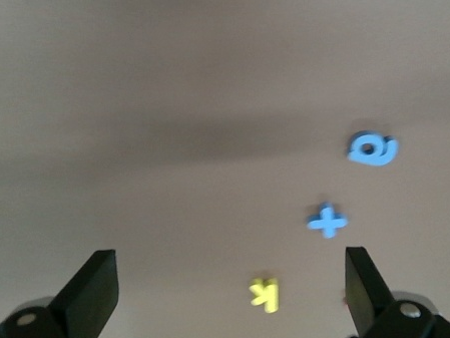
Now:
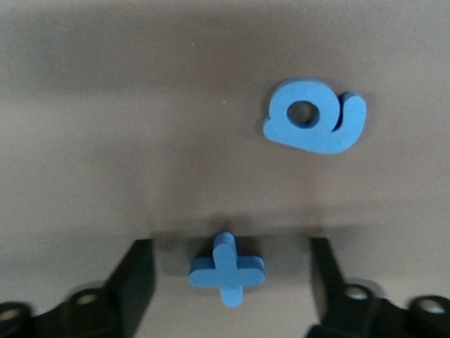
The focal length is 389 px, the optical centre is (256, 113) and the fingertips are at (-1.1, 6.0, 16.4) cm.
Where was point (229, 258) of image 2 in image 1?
[328, 214]
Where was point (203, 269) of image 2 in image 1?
[315, 220]
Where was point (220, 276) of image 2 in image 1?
[324, 223]
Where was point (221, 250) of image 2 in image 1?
[325, 210]
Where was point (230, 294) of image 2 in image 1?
[328, 231]
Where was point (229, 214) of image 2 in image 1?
[327, 193]
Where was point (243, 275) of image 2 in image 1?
[335, 222]
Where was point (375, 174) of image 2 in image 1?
[401, 172]
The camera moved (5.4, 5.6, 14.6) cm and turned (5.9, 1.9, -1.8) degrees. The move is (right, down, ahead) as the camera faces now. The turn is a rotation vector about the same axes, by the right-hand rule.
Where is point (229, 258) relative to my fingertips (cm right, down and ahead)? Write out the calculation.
Same point in image 1: (328, 214)
Lens distortion: small
Without the rotation = (328, 214) rotated by (-5.9, -1.9, 1.8) degrees = (313, 259)
Parallax in x = 313 - 229 = 84 px
Pixels from centre = 313 - 256 = 57 px
Depth = (focal length × move right - pixels from centre × move ahead) / parallax = (389 × 5.4 - 57 × 14.6) / 84 = (2100.6 - 832.2) / 84 = 1268.4 / 84 = 15.1 cm
Right of the camera = (x - centre x) × depth / focal length = (229 - 256) × 15.1 / 389 = -1.0 cm
Down from the camera = (y - centre y) × depth / focal length = (258 - 113) × 15.1 / 389 = 5.6 cm
From the fingertips = (right, down, depth) - fingertips = (-1.0, 5.6, 15.1) - (-1.1, 6.0, 16.4) = (0.1, -0.4, -1.3) cm
Between the fingers? yes
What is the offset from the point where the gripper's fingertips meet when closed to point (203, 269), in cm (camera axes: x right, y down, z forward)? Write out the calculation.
Same point in image 1: (315, 220)
Lens distortion: small
Without the rotation = (315, 220) rotated by (-5.9, -1.9, 1.8) degrees = (300, 266)
Parallax in x = 300 - 203 = 97 px
Pixels from centre = 300 - 256 = 44 px
Depth = (focal length × move right - pixels from centre × move ahead) / parallax = (389 × 5.4 - 44 × 14.6) / 97 = (2100.6 - 642.4) / 97 = 1458.2 / 97 = 15.0 cm
Right of the camera = (x - centre x) × depth / focal length = (203 - 256) × 15.0 / 389 = -2.0 cm
Down from the camera = (y - centre y) × depth / focal length = (269 - 113) × 15.0 / 389 = 6.0 cm
From the fingertips = (right, down, depth) - fingertips = (-2.0, 6.0, 15.0) - (-1.1, 6.0, 16.4) = (-0.9, 0.0, -1.4) cm
Between the fingers? yes
